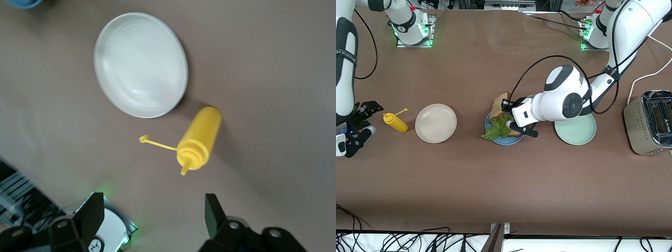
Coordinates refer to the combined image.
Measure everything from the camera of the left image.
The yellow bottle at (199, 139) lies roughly 0.15 meters from the fingertips.
